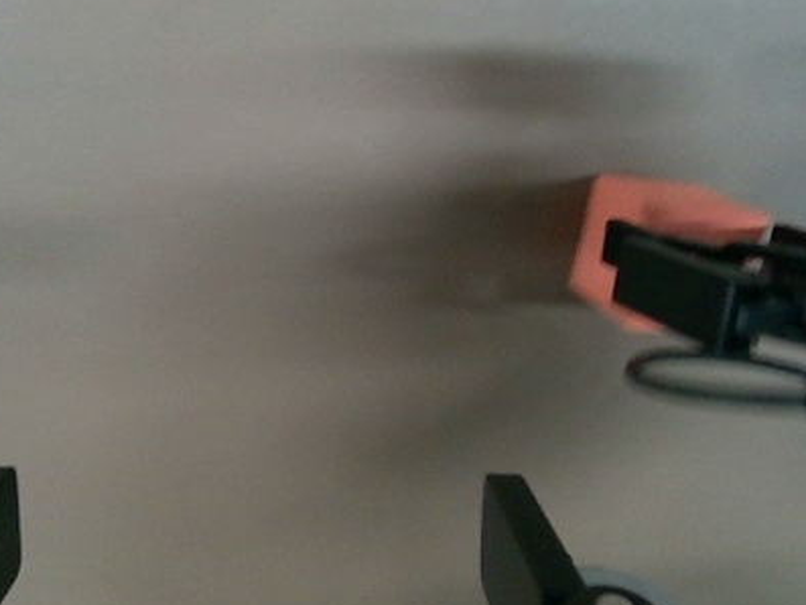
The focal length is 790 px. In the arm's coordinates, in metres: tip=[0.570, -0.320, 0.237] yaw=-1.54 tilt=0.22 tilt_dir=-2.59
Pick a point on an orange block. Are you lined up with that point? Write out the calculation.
Orange block: at (630, 204)
Where the gripper would land: (226, 213)
Offset right in the image: about 0.200 m
Offset up in the image: about 0.001 m
Image right, in the arm's axes = (cos(yaw), sin(yaw)) = (cos(-1.54), sin(-1.54)) = (0.031, -1.000)
Image up, in the arm's axes = (-sin(yaw), cos(yaw)) = (1.000, 0.031)
Move = offset right * image right + offset up * image up = 0.200 * (0.031, -1.000) + 0.001 * (1.000, 0.031) = (0.007, -0.200) m
Target = tip + move = (0.570, -0.320) + (0.007, -0.200) = (0.577, -0.520) m
Distance to move = sqrt(0.007^2 + (-0.200)^2) = 0.200 m
Lined up (within 0.02 m)? 0.200 >= 0.02, so no
